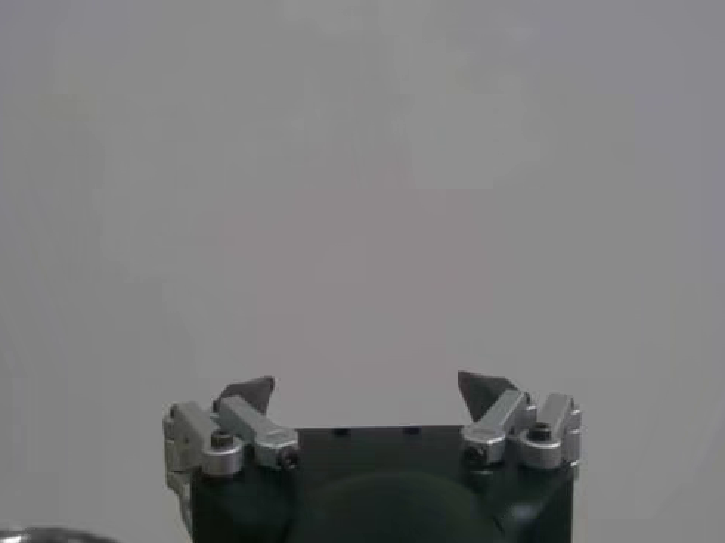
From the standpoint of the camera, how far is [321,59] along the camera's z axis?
0.417 metres

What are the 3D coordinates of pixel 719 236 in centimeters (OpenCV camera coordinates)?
(33.3, -3.2, 45.5)

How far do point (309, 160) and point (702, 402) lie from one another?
0.429 meters

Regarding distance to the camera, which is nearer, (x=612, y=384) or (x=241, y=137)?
(x=241, y=137)

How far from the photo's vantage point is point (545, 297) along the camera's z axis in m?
0.446

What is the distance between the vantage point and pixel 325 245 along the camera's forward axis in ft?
1.400

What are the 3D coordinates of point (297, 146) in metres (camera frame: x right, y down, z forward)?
(-0.056, -0.107, 0.420)

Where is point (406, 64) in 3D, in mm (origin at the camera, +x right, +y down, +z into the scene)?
(38, -178, 421)

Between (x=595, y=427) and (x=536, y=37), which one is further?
(x=595, y=427)

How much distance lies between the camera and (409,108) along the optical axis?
1.392 feet

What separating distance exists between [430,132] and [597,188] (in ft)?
0.523

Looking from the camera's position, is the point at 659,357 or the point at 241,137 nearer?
the point at 241,137

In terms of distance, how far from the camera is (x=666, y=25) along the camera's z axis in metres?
0.426

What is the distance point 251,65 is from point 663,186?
38.3 centimetres

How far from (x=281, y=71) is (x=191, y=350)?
0.253 m

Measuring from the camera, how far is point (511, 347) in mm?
447

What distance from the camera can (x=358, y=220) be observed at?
1.403 feet

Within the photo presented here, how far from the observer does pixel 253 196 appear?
1.378 ft

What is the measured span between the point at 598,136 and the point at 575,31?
9.2cm

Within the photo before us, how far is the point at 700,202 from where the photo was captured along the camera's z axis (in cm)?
45.0

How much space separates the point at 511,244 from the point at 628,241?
0.366 feet
